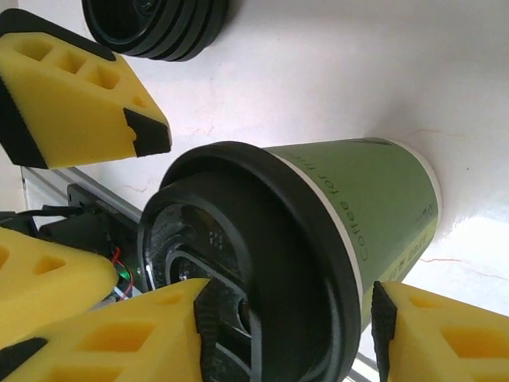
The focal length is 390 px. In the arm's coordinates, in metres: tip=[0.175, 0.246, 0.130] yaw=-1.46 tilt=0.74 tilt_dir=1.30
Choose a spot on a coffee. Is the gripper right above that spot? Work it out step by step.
Coffee: at (312, 219)
Where the gripper would land: (307, 290)
Gap right in the image: about -0.004 m
Gap up in the image: about 0.016 m
Image right, in the arm's axes = (cos(yaw), sin(yaw)) = (cos(-1.46), sin(-1.46)) = (0.111, -0.994)
Image up, in the arm's axes = (-sin(yaw), cos(yaw)) = (0.994, 0.111)
Move = gap right * image right + gap up * image up = -0.004 * (0.111, -0.994) + 0.016 * (0.994, 0.111) = (0.015, 0.006) m
New position = tip + move = (0.175, 0.246) + (0.015, 0.006) = (0.190, 0.252) m
Distance to move = sqrt(0.015^2 + 0.006^2) = 0.016 m
Lined up (within 0.02 m)? 0.016 < 0.02, so yes
